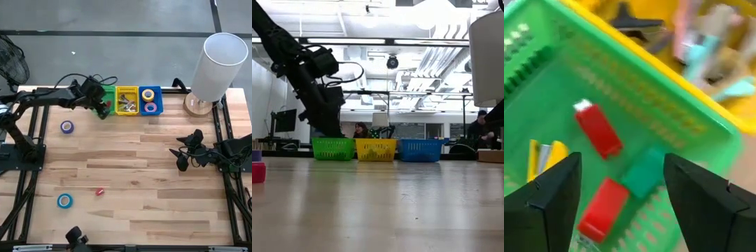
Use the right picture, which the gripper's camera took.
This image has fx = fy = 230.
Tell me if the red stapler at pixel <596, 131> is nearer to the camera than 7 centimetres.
no
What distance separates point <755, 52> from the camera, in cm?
18.0 centimetres
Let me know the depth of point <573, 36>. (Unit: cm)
14.3 centimetres
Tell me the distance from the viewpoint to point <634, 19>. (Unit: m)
0.172 metres
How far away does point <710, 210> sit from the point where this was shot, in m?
0.071 metres
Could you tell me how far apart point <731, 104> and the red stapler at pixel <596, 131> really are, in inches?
3.8 inches
